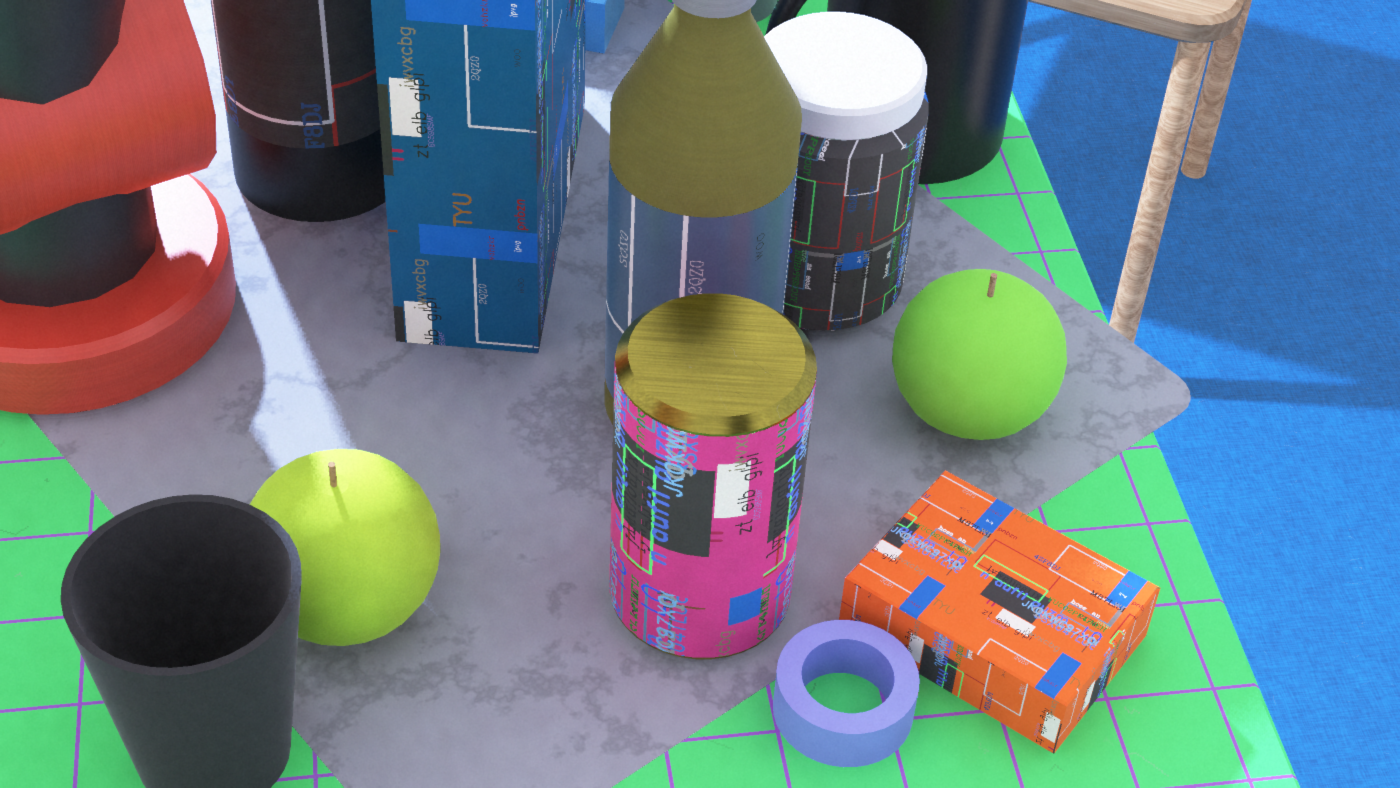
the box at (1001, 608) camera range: 29.8 inches
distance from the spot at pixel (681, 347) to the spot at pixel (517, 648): 5.4 inches
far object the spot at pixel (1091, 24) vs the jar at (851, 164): The spot at pixel (1091, 24)
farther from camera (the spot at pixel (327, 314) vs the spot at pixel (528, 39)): The spot at pixel (327, 314)
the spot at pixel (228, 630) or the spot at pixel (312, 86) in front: The spot at pixel (228, 630)
